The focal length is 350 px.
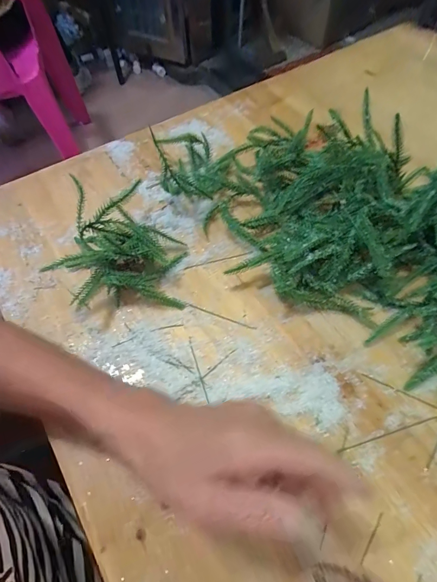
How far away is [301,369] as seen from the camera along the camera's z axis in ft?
1.099

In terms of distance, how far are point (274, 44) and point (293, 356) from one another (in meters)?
2.395

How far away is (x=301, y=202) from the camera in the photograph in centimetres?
39.5

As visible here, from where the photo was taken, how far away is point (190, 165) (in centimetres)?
48.9

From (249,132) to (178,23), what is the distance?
1.602 m

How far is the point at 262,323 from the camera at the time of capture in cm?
36.2

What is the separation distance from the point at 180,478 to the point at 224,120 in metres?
0.504

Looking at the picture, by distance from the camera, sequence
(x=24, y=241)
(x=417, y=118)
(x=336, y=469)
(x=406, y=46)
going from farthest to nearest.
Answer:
1. (x=406, y=46)
2. (x=417, y=118)
3. (x=24, y=241)
4. (x=336, y=469)

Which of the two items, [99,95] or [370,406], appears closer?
[370,406]

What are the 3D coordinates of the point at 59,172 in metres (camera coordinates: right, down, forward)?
(-0.213, -0.158, 0.465)

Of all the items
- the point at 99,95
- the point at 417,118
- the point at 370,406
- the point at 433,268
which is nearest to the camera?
the point at 370,406

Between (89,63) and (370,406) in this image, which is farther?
(89,63)

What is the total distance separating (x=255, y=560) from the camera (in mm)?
261

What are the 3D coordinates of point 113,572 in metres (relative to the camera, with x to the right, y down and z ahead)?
(-0.078, 0.210, 0.259)

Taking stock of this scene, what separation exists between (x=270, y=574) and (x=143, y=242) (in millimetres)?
305

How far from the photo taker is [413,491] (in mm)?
283

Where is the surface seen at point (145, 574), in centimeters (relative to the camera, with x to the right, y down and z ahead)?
(-5.5, 21.1, 25.9)

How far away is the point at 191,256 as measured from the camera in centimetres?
40.6

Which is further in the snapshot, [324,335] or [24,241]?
[24,241]

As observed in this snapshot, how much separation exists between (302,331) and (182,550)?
21.4 centimetres

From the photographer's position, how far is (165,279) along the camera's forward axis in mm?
388

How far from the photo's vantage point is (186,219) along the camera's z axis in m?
0.433

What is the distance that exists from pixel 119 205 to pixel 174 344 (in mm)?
171
